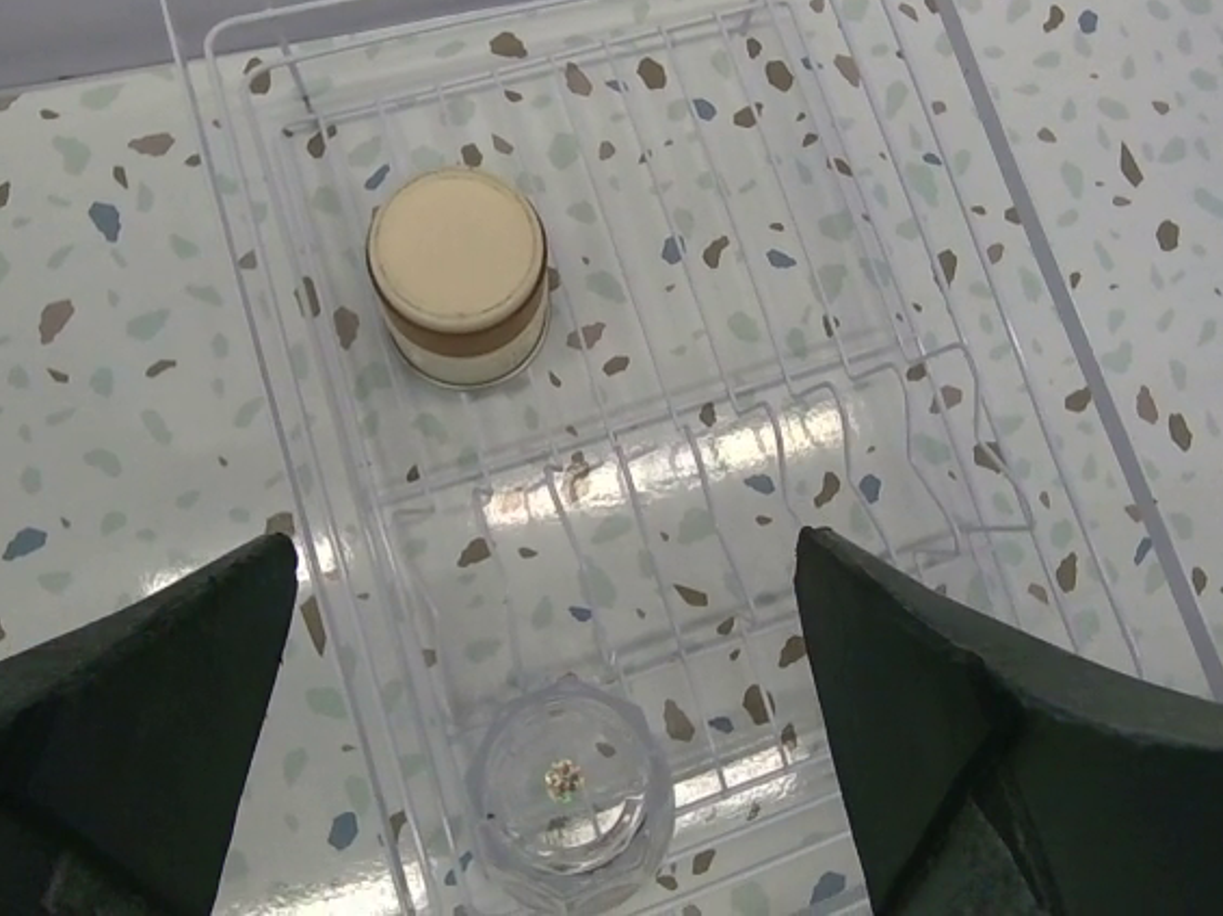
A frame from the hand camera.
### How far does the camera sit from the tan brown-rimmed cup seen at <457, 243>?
31.3cm

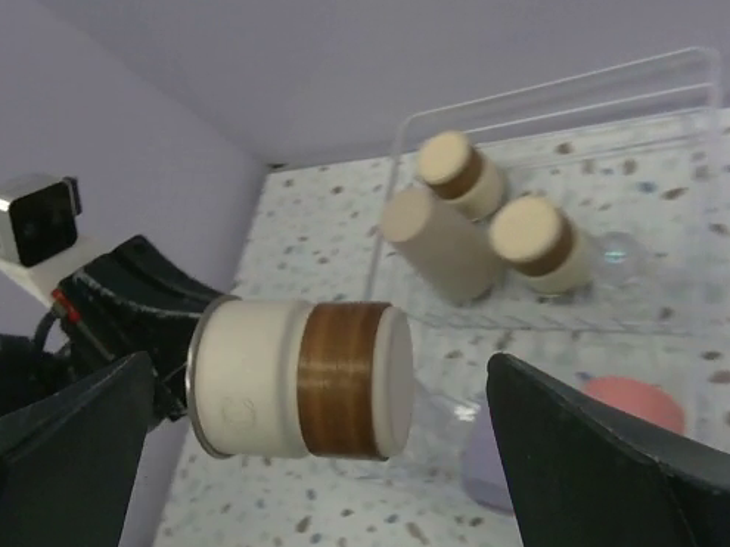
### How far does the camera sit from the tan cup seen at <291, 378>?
24.1cm

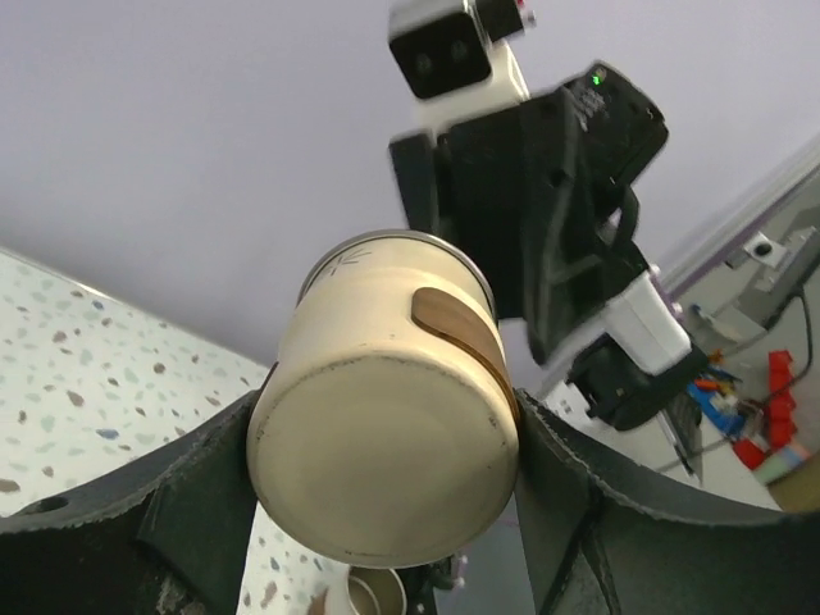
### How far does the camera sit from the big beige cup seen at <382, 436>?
10.8cm

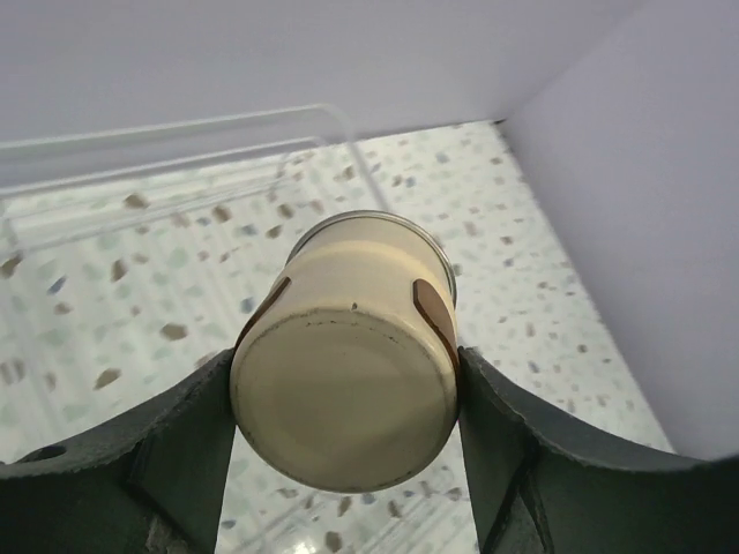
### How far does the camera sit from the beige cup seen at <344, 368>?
11.7cm

